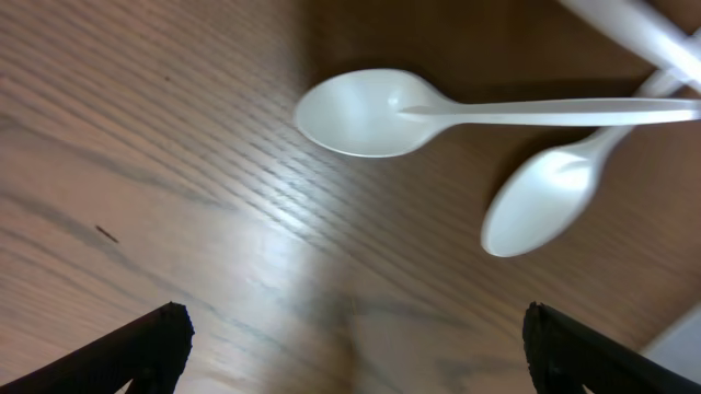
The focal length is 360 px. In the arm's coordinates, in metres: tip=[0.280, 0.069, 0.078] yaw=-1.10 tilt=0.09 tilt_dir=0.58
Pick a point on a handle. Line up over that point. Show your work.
Handle: pixel (627, 20)
Going straight down, the gripper lands at: (353, 199)
Offset right in the image ~ 0.104 m
Offset up in the image ~ 0.083 m
Image right, in the arm's axes = (cos(yaw), sin(yaw)) = (cos(-1.10), sin(-1.10)) = (0.454, -0.891)
Image up, in the arm's axes = (-sin(yaw), cos(yaw)) = (0.891, 0.454)
Move = offset right * image right + offset up * image up = 0.104 * (0.454, -0.891) + 0.083 * (0.891, 0.454) = (0.121, -0.055) m
Goal = tip + move = (0.280, 0.069) + (0.121, -0.055) = (0.401, 0.014) m
Length of the move = sqrt(0.121**2 + (-0.055)**2) = 0.133 m
Already lined up (within 0.02 m)? 0.133 >= 0.02, so no
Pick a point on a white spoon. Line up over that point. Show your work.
White spoon: pixel (374, 113)
Going straight down, the gripper lands at: (353, 199)
Offset right in the image ~ 0.008 m
Offset up in the image ~ 0.045 m
Image right, in the arm's axes = (cos(yaw), sin(yaw)) = (cos(-1.10), sin(-1.10)) = (0.454, -0.891)
Image up, in the arm's axes = (-sin(yaw), cos(yaw)) = (0.891, 0.454)
Move = offset right * image right + offset up * image up = 0.008 * (0.454, -0.891) + 0.045 * (0.891, 0.454) = (0.044, 0.013) m
Goal = tip + move = (0.280, 0.069) + (0.044, 0.013) = (0.324, 0.082) m
Length of the move = sqrt(0.044**2 + 0.013**2) = 0.046 m
Already lined up (within 0.02 m)? 0.046 >= 0.02, so no
